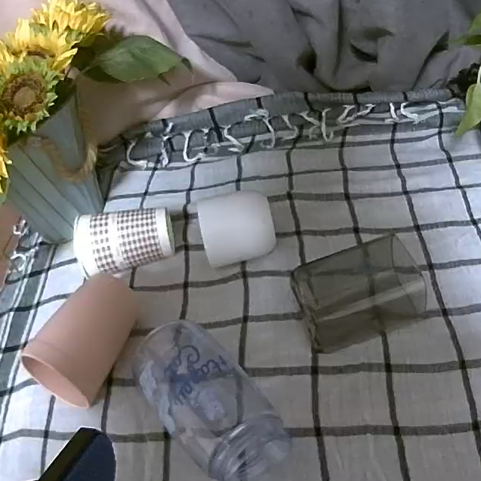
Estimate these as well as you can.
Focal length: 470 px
> Which way along the image's horizontal axis does the white cup near x=234, y=230 need to go to meet the pink cup near x=81, y=340? Reply with left or right.
left
> Is the checked paper cup near x=122, y=236 too wide to be grasped by fingers that can open only to 14cm? Yes or no?
no
> Imagine someone sliding the checked paper cup near x=122, y=236 over to the white cup near x=234, y=230. Right or left, in the image?
right
> Would the robot find the white cup near x=234, y=230 narrow enough for its fingers, which open to 4cm? Yes or no?
no
